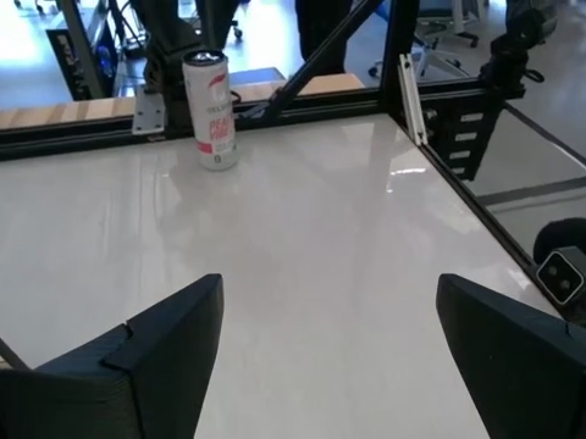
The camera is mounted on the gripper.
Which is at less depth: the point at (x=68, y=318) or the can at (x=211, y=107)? the point at (x=68, y=318)
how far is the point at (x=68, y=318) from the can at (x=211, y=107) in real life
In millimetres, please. approx. 312 millimetres
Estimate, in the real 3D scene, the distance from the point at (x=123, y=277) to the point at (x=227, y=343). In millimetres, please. approx. 153 millimetres
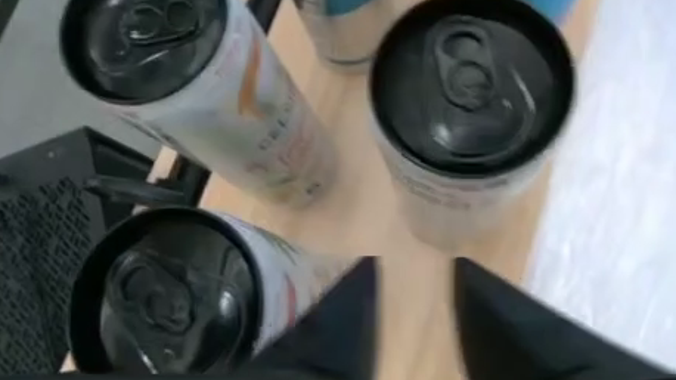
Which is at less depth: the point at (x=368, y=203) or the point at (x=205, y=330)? the point at (x=205, y=330)
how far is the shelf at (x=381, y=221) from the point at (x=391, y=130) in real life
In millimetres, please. approx. 140 millimetres
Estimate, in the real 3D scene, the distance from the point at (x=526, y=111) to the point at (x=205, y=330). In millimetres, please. approx. 98 millimetres
